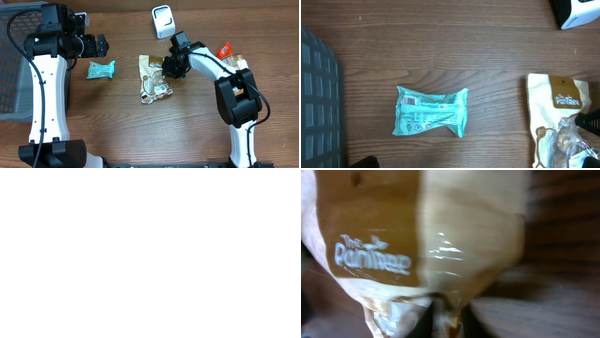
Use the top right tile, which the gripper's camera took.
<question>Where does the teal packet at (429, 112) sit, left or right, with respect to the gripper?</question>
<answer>left</answer>
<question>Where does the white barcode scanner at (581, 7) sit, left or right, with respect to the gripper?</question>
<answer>right</answer>
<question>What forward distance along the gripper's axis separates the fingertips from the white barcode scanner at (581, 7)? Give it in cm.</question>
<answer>31.6 centimeters</answer>
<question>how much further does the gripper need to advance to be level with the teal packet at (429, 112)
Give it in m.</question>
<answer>0.207 meters</answer>
